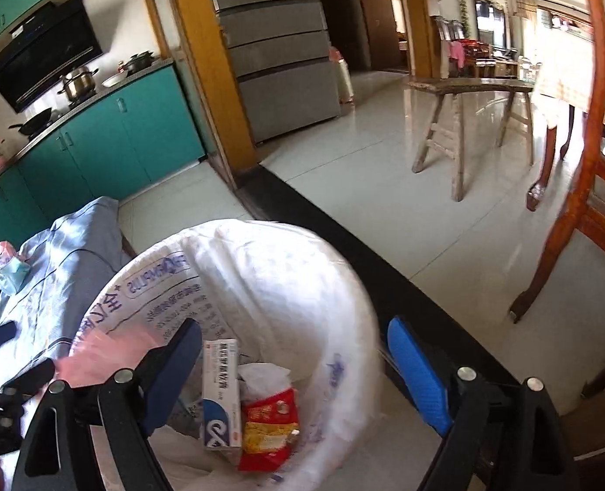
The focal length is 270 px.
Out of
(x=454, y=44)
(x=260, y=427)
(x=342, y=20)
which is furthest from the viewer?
(x=342, y=20)

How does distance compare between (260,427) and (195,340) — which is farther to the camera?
(260,427)

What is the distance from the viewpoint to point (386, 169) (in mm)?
1221

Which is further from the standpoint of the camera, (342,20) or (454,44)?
(342,20)

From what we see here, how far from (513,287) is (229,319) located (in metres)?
0.795

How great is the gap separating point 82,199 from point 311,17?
197.5 centimetres

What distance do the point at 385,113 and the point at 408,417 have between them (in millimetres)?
2047

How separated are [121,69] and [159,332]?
2126 millimetres

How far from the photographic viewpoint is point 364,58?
12.142 ft

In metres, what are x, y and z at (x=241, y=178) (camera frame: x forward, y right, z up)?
(1.397, -0.328, 0.363)

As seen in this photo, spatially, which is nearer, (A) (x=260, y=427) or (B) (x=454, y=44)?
(A) (x=260, y=427)

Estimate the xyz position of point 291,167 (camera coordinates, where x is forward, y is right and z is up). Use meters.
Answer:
(1.399, -0.057, 0.420)

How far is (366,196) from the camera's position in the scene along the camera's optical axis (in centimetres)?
108.4

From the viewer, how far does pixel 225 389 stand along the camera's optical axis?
245 mm

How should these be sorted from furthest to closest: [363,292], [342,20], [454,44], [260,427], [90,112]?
[342,20]
[454,44]
[90,112]
[260,427]
[363,292]

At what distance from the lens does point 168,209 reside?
4.433 feet

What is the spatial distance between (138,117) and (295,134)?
107.6cm

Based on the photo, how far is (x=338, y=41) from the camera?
346.6cm

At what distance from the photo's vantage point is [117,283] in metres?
0.242

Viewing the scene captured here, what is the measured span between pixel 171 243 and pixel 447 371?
0.933ft

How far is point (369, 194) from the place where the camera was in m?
1.090

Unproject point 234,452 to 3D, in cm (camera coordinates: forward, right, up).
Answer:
(19.2, -6.3, -19.5)

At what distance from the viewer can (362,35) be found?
3.414m
